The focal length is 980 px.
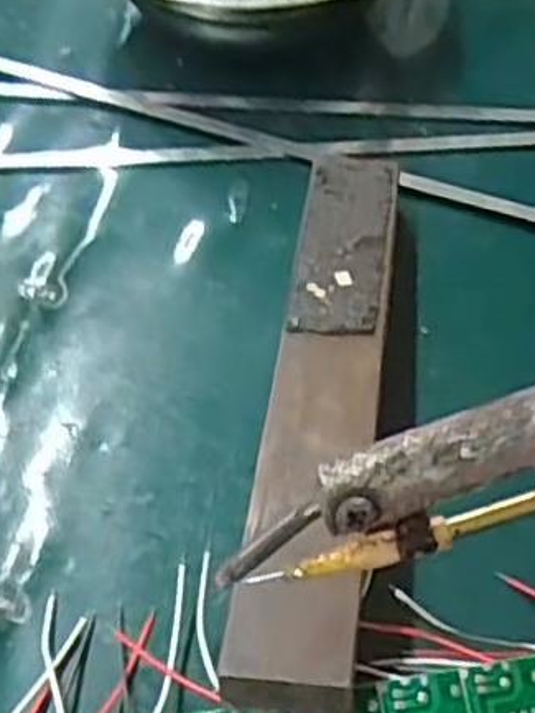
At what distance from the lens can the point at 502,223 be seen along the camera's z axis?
13.06 inches

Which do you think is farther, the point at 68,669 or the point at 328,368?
the point at 328,368

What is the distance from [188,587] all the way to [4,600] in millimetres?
47

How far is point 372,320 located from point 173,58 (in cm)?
17.6

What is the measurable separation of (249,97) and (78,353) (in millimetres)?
132

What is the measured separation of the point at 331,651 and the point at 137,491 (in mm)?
88

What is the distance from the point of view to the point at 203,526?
25.6 centimetres

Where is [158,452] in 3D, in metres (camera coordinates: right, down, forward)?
(-0.030, 0.027, 0.274)

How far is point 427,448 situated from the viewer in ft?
0.528

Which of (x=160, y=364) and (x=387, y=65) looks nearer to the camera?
(x=160, y=364)

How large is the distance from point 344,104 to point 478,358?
0.121m

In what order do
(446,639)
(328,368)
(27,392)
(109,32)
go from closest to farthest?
(446,639) < (328,368) < (27,392) < (109,32)

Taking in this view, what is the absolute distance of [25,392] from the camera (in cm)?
28.7

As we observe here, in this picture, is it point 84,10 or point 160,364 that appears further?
point 84,10

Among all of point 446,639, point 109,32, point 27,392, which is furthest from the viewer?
point 109,32

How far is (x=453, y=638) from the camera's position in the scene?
22.6 centimetres

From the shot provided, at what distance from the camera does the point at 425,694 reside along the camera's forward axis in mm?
208

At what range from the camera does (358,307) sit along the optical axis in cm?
27.3

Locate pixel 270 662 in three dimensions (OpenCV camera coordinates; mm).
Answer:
(1, 63, 196)

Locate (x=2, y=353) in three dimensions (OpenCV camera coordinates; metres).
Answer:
(-0.078, 0.000, 0.295)

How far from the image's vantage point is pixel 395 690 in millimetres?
209

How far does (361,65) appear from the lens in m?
0.416

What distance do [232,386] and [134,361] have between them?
0.031 m
